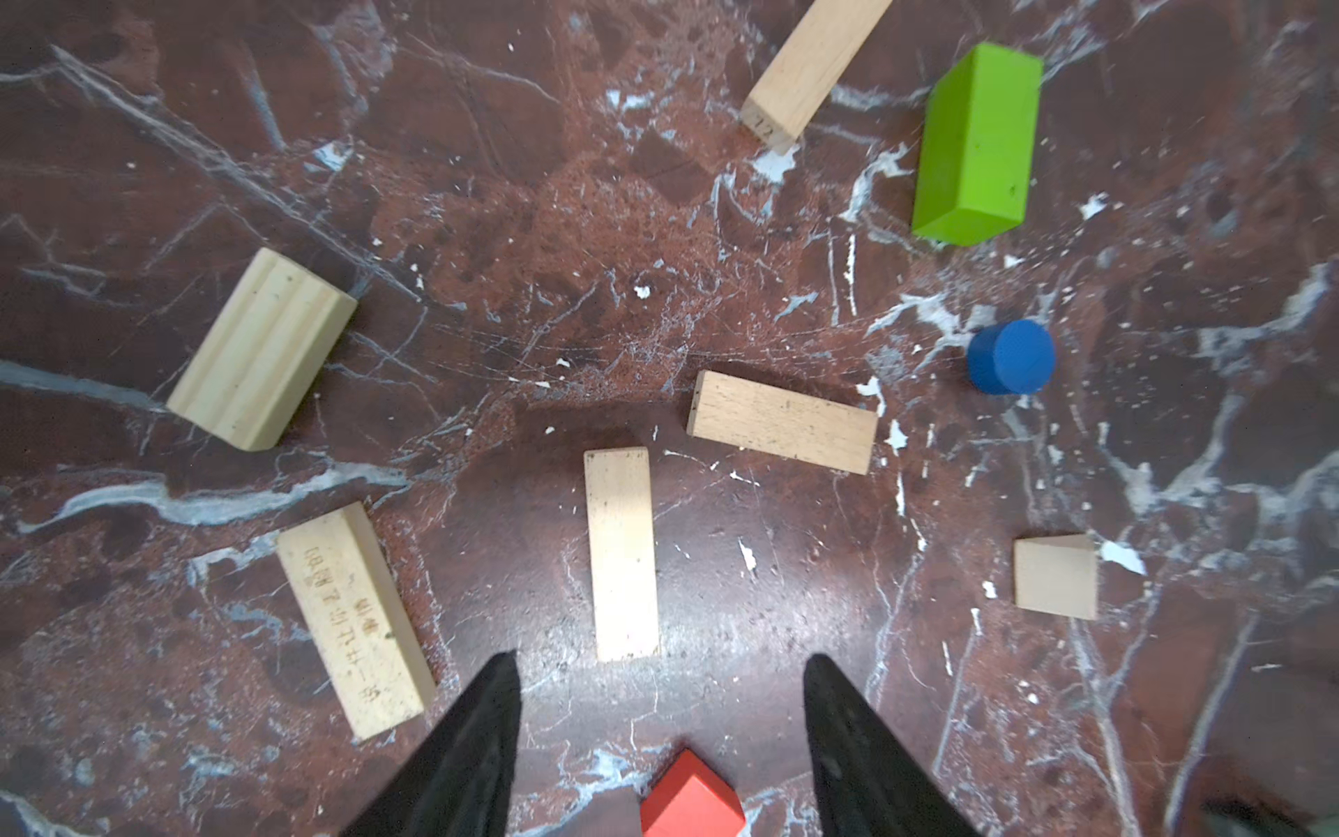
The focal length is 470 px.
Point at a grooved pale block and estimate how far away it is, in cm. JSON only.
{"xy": [276, 329], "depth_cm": 16.2}
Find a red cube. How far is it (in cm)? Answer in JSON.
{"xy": [690, 806], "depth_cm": 18.5}
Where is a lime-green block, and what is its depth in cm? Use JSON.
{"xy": [973, 176], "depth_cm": 18.2}
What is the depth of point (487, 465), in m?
0.186
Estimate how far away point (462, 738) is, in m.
0.071
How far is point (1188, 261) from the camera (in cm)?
23.2
